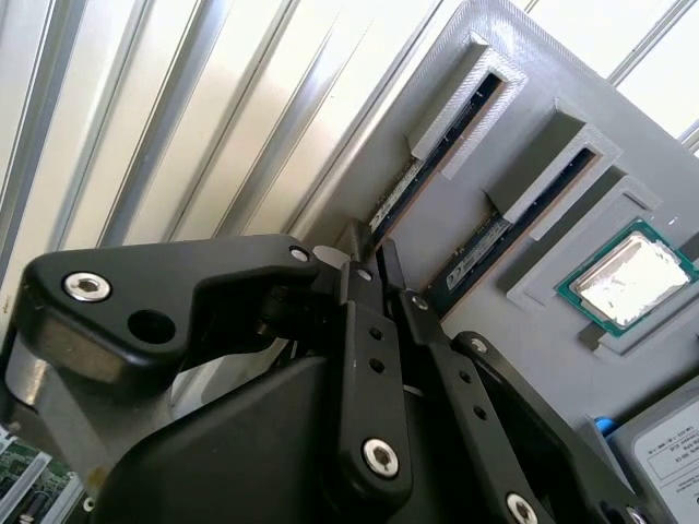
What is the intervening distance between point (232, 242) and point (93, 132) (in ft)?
0.325

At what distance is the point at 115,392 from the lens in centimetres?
6.1

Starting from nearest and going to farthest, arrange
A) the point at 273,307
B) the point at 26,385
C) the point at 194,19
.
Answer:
1. the point at 26,385
2. the point at 273,307
3. the point at 194,19

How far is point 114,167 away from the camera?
16.4 cm

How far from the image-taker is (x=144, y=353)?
6.0 cm

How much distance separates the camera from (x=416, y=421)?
0.082 meters

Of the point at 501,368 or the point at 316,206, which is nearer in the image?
the point at 501,368

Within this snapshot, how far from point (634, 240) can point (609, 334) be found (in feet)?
0.140

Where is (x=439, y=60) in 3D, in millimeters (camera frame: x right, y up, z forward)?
(29, 64, 138)

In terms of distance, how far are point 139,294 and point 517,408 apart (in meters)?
0.083

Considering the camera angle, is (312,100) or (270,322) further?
(312,100)

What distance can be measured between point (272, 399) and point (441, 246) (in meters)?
0.110

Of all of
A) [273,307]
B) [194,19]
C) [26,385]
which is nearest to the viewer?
[26,385]

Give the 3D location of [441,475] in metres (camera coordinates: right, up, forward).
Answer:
(0.016, -0.036, 0.072)

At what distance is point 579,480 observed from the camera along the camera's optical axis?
0.079 metres

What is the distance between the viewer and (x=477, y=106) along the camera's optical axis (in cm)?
12.1

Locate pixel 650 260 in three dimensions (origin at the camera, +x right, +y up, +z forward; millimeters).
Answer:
(106, 0, 151)

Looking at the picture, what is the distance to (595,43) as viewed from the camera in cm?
13.6

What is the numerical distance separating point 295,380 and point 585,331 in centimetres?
14.9

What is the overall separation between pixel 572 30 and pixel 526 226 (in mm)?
64

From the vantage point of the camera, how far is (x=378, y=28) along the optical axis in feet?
0.447

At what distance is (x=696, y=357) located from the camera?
183 mm
